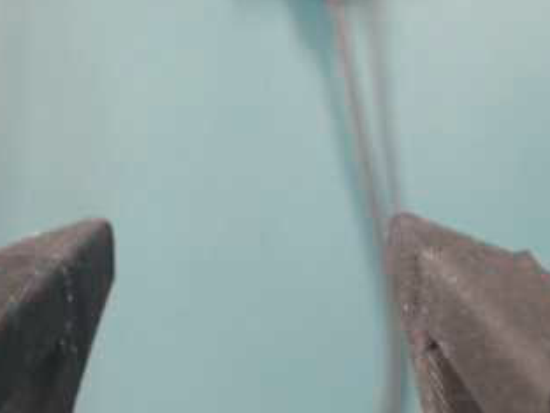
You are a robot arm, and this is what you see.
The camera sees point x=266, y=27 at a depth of 37.8 cm.
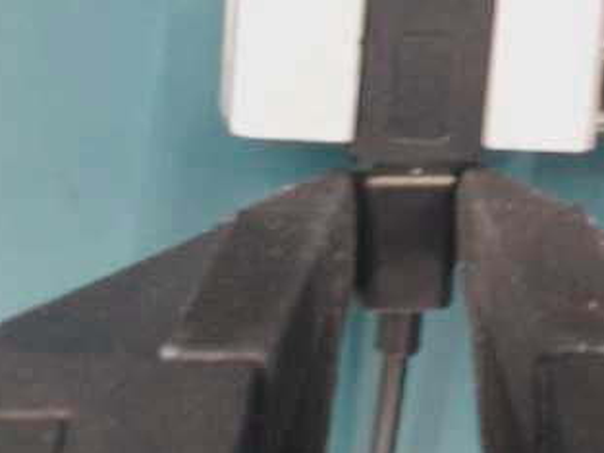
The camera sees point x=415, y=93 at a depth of 16.2 cm.
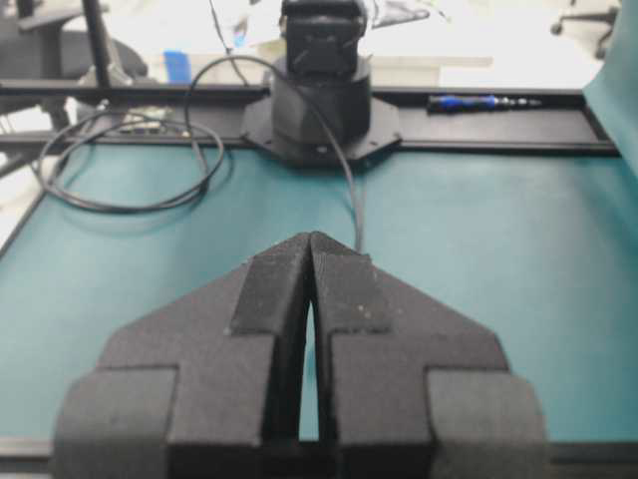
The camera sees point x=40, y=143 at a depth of 82.5 cm.
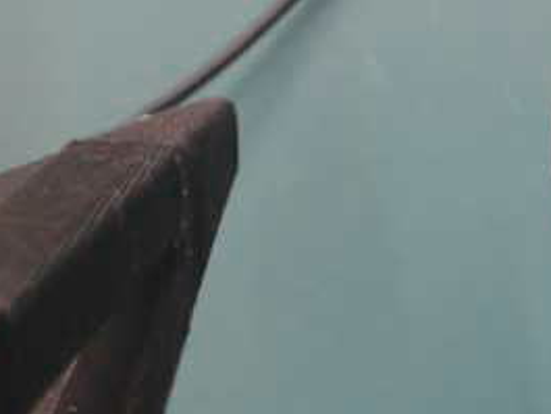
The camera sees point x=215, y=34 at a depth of 30.1 cm.
